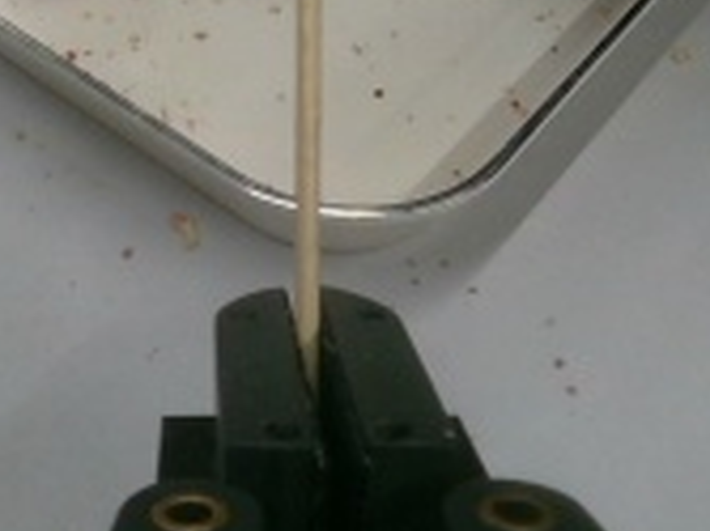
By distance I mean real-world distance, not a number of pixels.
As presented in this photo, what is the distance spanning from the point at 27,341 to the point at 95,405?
16 millimetres

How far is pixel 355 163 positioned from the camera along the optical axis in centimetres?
16.5

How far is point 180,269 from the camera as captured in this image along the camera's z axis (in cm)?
15.1

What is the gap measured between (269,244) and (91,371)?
38mm

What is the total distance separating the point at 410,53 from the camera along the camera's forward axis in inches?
7.23

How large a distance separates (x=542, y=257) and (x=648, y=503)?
44 millimetres

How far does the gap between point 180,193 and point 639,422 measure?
8.3cm

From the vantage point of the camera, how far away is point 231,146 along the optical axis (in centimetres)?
16.4

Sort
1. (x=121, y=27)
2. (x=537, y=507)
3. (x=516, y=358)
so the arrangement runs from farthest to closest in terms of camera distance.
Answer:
1. (x=121, y=27)
2. (x=516, y=358)
3. (x=537, y=507)

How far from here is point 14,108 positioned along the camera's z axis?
16.5 cm

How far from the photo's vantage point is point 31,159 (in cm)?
15.9

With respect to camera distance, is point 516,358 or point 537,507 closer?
point 537,507

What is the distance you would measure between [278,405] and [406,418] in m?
0.011

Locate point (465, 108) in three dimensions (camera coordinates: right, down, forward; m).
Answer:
(0.019, -0.029, 0.177)

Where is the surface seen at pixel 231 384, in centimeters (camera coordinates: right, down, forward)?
(-1.1, 1.1, 8.3)

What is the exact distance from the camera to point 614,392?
0.493 ft

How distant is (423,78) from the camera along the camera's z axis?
18.0cm

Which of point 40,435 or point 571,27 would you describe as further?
point 571,27

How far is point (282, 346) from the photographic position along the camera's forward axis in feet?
0.296

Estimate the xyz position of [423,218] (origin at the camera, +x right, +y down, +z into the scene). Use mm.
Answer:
(10, -7, 142)

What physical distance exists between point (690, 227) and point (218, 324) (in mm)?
107

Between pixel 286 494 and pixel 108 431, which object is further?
pixel 108 431

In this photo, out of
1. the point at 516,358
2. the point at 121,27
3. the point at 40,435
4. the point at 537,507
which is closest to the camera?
the point at 537,507
